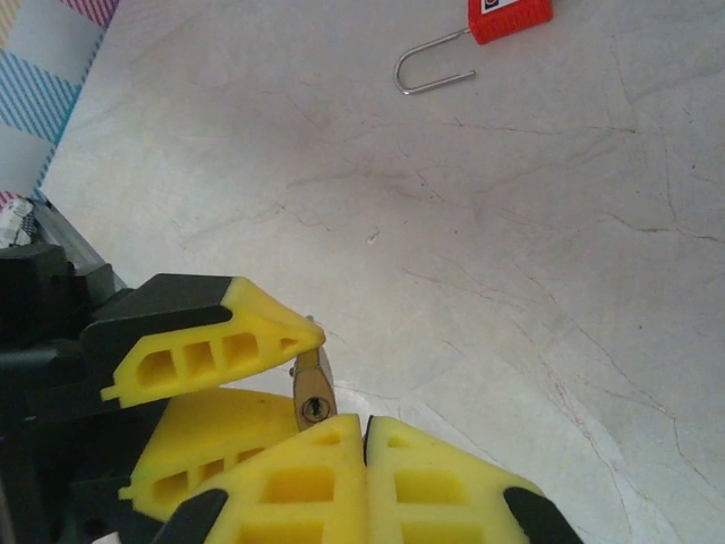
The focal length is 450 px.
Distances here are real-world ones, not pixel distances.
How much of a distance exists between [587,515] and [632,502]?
0.84 inches

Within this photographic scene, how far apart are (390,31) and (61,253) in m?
0.279

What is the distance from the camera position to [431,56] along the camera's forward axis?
0.303 metres

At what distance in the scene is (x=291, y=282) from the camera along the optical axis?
335 mm

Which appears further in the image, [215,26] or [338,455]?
[215,26]

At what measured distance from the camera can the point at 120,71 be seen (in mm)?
533

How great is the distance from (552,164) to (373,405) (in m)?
0.179

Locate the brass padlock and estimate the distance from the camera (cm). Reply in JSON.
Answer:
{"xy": [314, 397], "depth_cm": 13.8}

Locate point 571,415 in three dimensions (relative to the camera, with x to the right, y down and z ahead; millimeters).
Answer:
(108, 72, 223)

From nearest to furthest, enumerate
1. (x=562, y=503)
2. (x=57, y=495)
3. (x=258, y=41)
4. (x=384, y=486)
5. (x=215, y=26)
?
(x=384, y=486) → (x=57, y=495) → (x=562, y=503) → (x=258, y=41) → (x=215, y=26)

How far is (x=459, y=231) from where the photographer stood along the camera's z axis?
10.68 inches

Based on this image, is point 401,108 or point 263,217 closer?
point 401,108

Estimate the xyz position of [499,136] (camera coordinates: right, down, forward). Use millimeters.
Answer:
(86, -83, 268)

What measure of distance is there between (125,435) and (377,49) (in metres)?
0.301

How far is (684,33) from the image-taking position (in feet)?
0.738

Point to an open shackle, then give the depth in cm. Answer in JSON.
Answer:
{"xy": [433, 68], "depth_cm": 30.1}

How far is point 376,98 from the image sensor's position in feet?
1.056

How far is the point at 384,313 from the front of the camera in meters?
0.289

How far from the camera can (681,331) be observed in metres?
0.205
